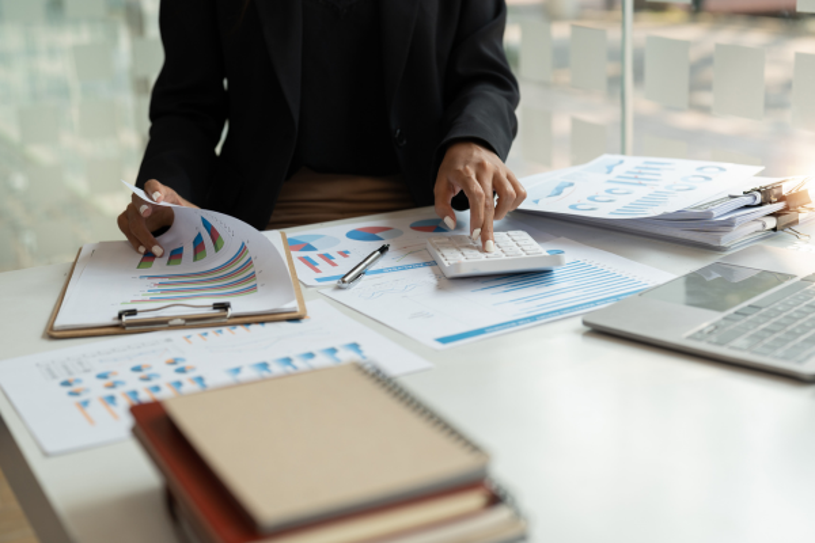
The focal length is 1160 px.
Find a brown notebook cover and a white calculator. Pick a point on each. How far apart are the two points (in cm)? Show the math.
Brown notebook cover: pixel (322, 445), depth ≈ 68.8 cm
White calculator: pixel (492, 262), depth ≈ 112.0 cm
Difference in the image plane ≈ 17.3 cm
Depth difference = 112.0 - 68.8 = 43.2 cm
Straight-line distance = √(difference in the image plane² + depth difference²) = √(17.3² + 43.2²) = 46.5 cm
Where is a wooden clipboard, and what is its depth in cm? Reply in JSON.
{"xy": [175, 327], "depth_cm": 102.6}
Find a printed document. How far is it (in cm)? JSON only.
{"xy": [497, 295], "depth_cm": 108.5}
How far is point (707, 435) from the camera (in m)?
0.83
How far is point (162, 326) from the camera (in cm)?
102.3
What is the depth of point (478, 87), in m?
1.52
